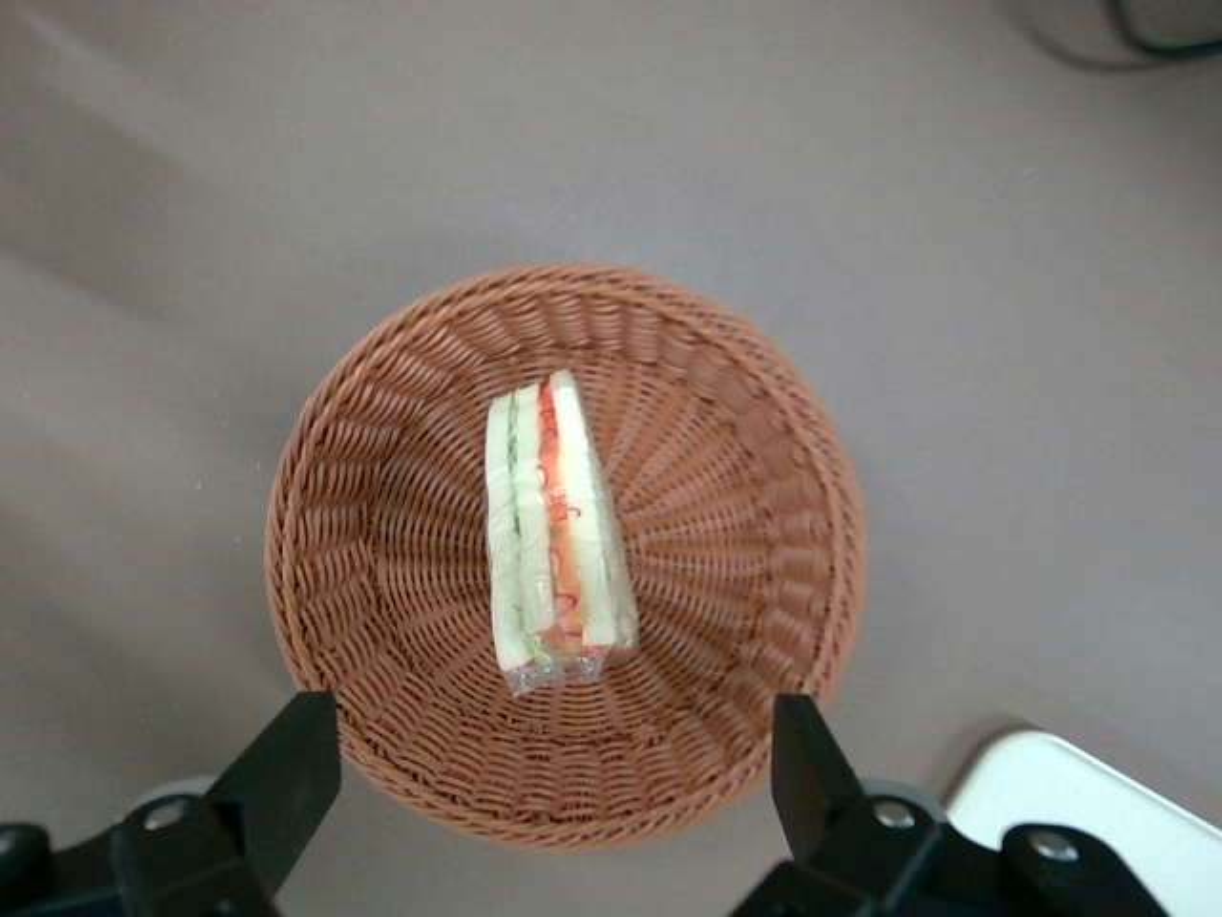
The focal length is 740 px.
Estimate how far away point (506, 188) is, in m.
0.397
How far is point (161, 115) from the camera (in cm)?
39.2
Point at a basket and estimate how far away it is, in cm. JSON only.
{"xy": [722, 457], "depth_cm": 39.8}
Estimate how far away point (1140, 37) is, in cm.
39.3
